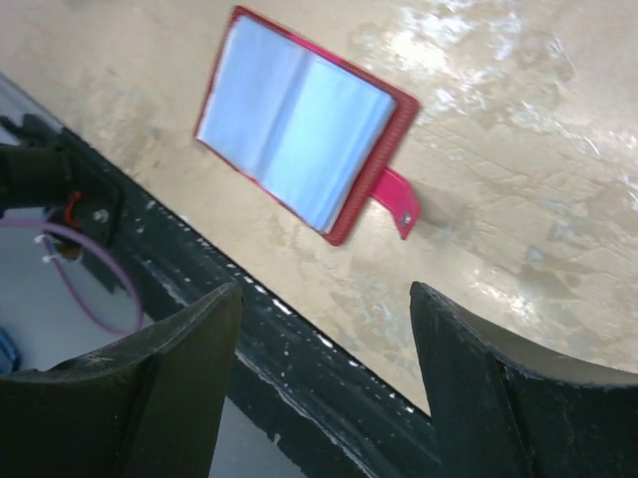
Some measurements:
which nearer the spot at column 480, row 353 vs the spot at column 124, row 258 = the spot at column 480, row 353
the spot at column 448, row 200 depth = 22.3 cm
far object the spot at column 522, row 381 vs the spot at column 404, row 446 = the spot at column 404, row 446
distance from camera to the spot at column 414, row 278 = 24.1 cm
distance camera to the spot at column 98, row 125 = 39.3 cm
